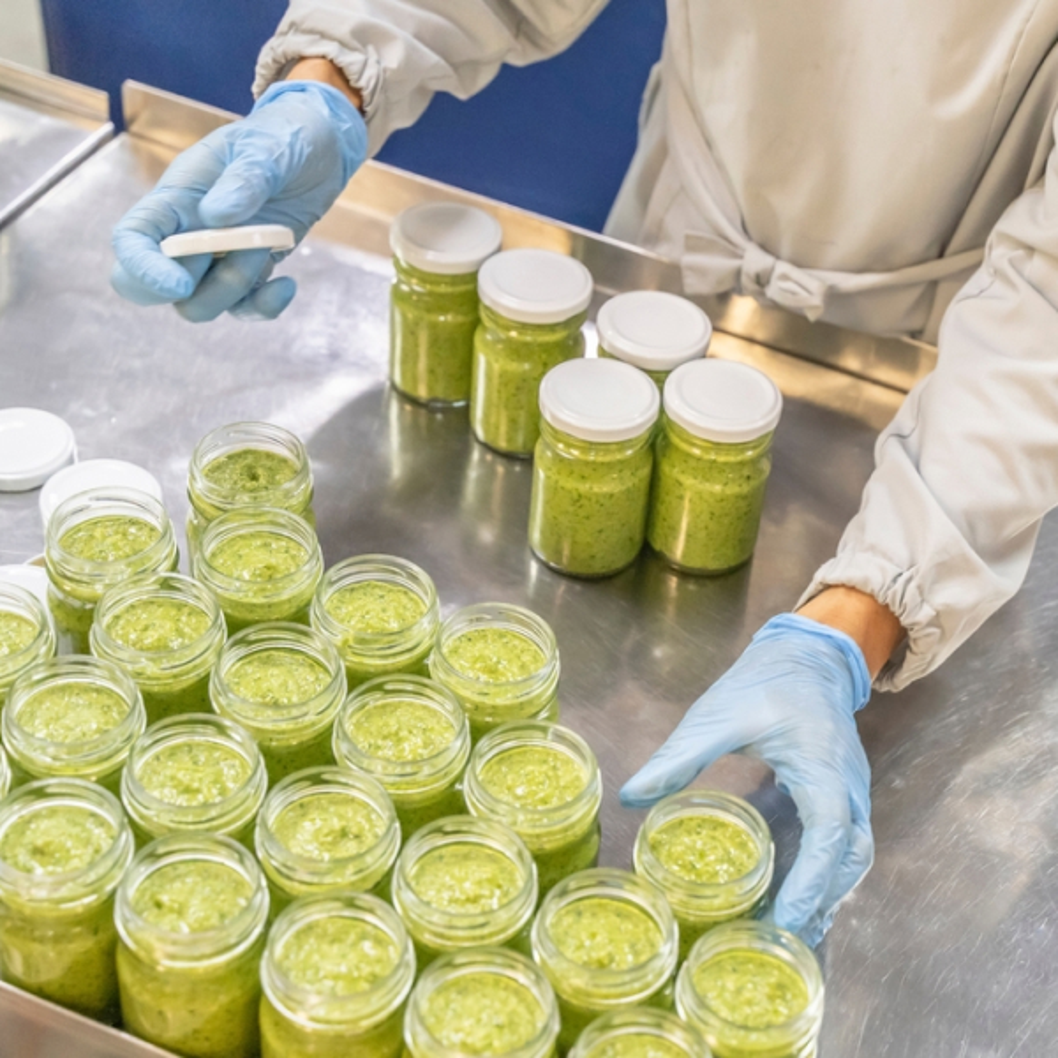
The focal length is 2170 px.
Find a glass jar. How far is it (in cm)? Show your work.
Pixel: (593, 468)
Edges: (582, 575), (603, 360)
Span in the image = sqrt((603 - 582)**2 + (575 - 360)**2) = 216 px
Real span ~ 10.6 cm
Distance = focal length * real span / span in the image = 2170 * 10.6 / 216 = 106.5 cm
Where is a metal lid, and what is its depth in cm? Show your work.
Pixel: (535, 286)
Edges: (478, 281), (591, 290)
Span in the image = sqrt((591 - 478)**2 + (290 - 281)**2) = 113 px
Real span ~ 5.8 cm
Distance = focal length * real span / span in the image = 2170 * 5.8 / 113 = 111.4 cm
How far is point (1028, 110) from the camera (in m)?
1.081
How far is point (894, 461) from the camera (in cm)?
104.3
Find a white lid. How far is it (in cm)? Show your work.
Pixel: (228, 240)
Edges: (159, 245), (293, 235)
Span in the image = sqrt((293 - 159)**2 + (245 - 235)**2) = 134 px
Real span ~ 6.5 cm
Distance = focal length * real span / span in the image = 2170 * 6.5 / 134 = 105.3 cm
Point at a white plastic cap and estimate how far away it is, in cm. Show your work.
Pixel: (96, 480)
Edges: (41, 492), (150, 473)
Span in the image = sqrt((150 - 41)**2 + (492 - 473)**2) = 111 px
Real span ~ 5.6 cm
Distance = focal length * real span / span in the image = 2170 * 5.6 / 111 = 109.5 cm
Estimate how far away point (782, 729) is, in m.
0.948
